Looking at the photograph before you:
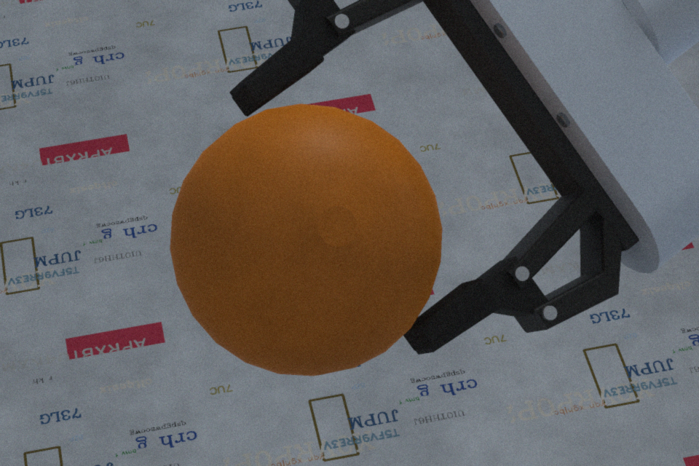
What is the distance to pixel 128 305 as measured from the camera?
1705 millimetres

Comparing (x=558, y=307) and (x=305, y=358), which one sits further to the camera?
(x=558, y=307)

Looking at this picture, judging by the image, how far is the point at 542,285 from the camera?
5.606 feet

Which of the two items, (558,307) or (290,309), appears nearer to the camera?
(290,309)

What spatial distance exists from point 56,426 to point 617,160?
1111 millimetres

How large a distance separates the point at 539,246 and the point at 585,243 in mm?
26

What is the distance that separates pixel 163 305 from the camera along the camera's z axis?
1.704 meters

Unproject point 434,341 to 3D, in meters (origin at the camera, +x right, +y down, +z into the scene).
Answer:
(0.026, 0.033, 0.564)

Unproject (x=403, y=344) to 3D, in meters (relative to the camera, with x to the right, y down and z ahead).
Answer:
(0.048, 0.100, 1.666)

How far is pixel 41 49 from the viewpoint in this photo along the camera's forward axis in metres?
1.945

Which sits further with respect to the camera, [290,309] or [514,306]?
[514,306]

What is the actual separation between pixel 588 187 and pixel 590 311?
3.659ft

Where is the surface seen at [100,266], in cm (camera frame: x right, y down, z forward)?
(-23.3, 3.1, 173.9)

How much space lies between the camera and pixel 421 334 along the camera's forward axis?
1.855 feet

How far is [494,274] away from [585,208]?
36 millimetres

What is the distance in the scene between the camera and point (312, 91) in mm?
1891

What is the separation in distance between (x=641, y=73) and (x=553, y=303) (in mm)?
77

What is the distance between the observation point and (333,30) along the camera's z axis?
1.864 feet

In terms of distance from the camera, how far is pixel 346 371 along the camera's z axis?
5.403ft

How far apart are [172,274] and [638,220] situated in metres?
1.179

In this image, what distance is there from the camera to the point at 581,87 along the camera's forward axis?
573mm
